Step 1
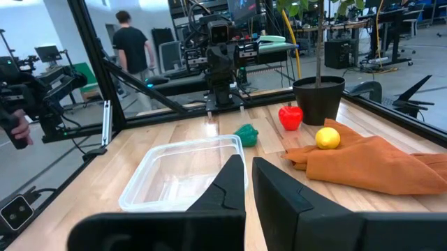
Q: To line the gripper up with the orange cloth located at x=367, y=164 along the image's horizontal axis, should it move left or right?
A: Right
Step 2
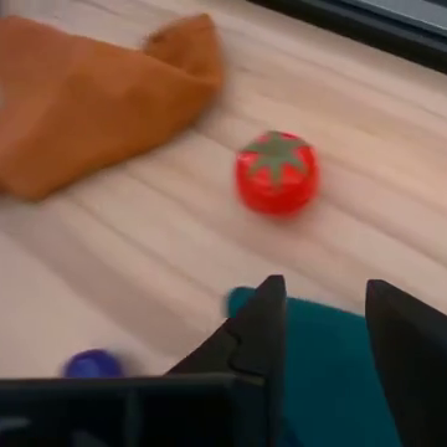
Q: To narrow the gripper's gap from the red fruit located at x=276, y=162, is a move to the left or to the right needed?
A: Left
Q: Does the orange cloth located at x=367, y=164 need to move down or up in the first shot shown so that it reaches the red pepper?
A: Up
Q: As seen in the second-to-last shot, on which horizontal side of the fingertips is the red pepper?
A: Right
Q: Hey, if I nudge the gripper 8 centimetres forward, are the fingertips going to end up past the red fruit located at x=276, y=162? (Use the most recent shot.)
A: No
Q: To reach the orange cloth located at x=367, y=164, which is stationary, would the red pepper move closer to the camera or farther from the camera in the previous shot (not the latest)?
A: Closer
